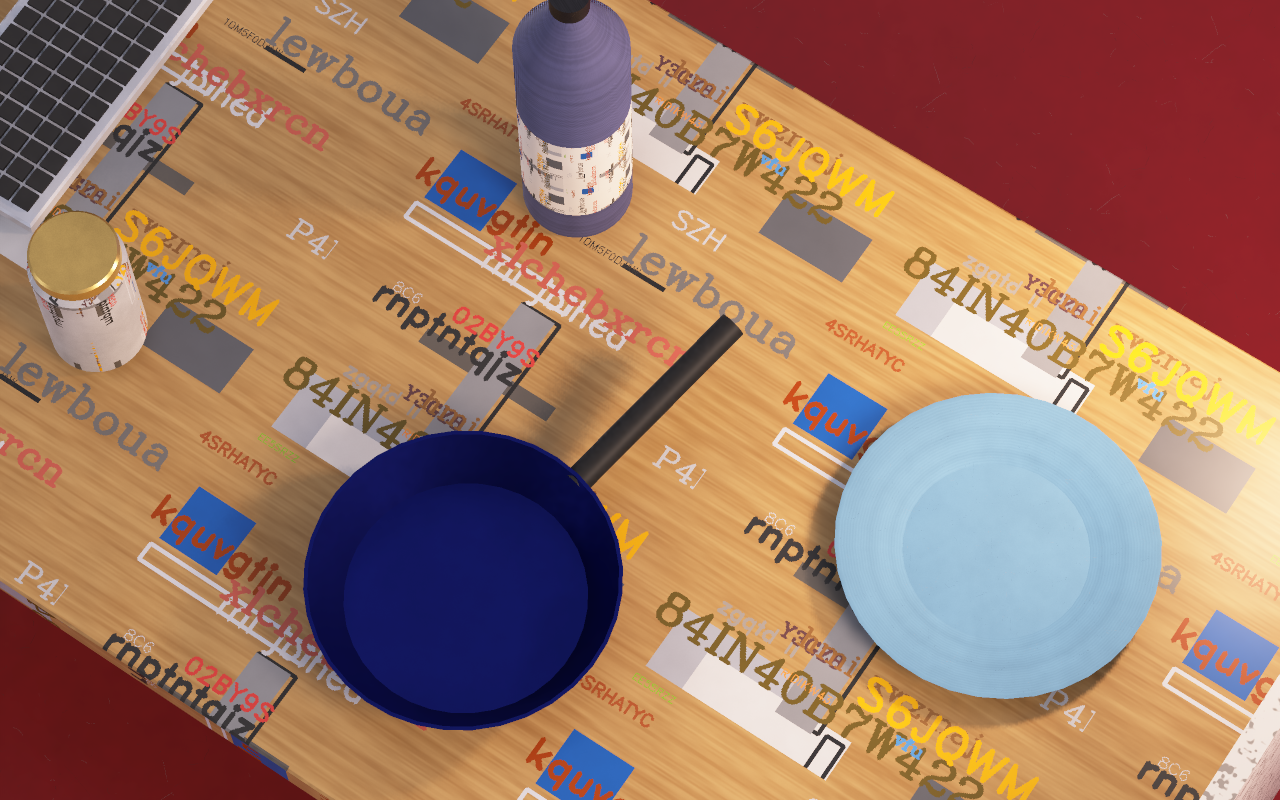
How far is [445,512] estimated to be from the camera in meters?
2.81

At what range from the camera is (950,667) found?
2745 mm

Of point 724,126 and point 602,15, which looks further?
point 724,126

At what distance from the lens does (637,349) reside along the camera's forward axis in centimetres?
286.6

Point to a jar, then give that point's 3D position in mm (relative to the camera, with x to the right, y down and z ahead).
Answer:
[86, 291], at (-413, -81, 2729)

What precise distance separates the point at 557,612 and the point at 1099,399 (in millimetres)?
456

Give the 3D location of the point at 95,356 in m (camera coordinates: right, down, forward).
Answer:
(-0.420, -0.034, 2.826)

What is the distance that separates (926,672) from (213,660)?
53.7 cm

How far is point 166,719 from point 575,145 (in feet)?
3.13

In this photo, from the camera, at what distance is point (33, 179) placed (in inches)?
114.47

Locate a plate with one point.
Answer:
(998, 545)

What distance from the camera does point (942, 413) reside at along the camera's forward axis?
2824 millimetres

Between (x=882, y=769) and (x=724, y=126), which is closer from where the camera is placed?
(x=882, y=769)

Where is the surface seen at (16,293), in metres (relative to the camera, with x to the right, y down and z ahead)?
(-0.492, -0.084, 2.887)

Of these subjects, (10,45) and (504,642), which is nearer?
(504,642)

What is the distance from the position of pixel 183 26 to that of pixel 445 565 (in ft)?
1.68

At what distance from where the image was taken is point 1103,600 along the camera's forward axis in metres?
2.77

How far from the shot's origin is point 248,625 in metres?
2.78

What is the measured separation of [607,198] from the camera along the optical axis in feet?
9.37
